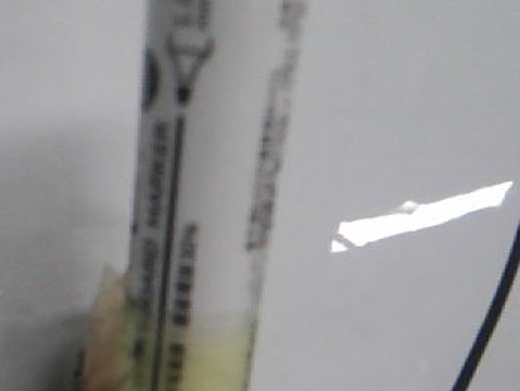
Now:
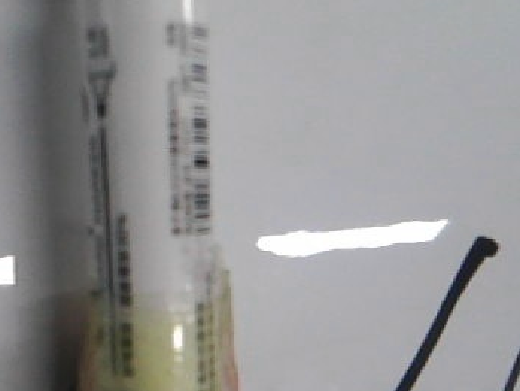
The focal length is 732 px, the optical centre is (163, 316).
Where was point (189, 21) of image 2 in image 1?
moved
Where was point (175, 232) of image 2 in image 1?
moved
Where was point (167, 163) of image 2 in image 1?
moved
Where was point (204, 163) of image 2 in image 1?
moved
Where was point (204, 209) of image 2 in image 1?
moved
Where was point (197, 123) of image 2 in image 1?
moved
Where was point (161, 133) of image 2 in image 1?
moved
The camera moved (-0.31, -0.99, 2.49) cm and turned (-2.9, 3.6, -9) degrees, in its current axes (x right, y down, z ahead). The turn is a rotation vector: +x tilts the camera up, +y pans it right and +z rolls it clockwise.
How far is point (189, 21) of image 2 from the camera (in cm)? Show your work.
In image 1: it moved, so can't triangulate
Estimated depth ~ 9.0 cm
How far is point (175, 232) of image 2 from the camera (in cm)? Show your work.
In image 1: it moved, so can't triangulate
Estimated depth ~ 9.3 cm
